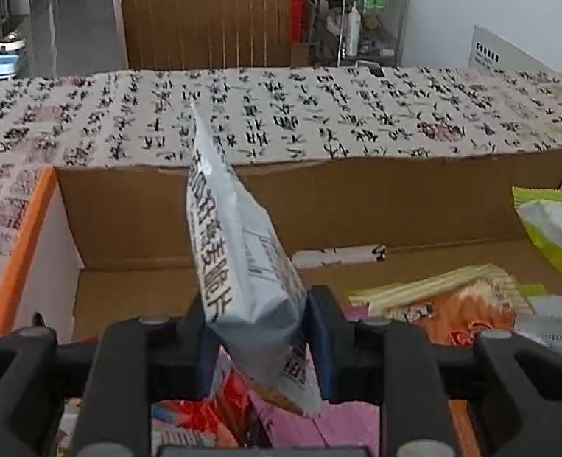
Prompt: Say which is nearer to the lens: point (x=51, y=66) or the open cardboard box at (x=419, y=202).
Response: It's the open cardboard box at (x=419, y=202).

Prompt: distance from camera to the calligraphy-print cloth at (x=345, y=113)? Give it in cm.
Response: Its depth is about 51 cm.

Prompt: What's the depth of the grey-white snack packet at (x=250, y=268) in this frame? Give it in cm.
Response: 12 cm from the camera.

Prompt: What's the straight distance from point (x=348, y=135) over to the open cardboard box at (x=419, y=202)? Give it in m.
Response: Roughly 0.17 m.

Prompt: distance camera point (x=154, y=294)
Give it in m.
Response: It's 0.30 m away.

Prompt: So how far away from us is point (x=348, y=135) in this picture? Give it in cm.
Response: Somewhere near 48 cm.

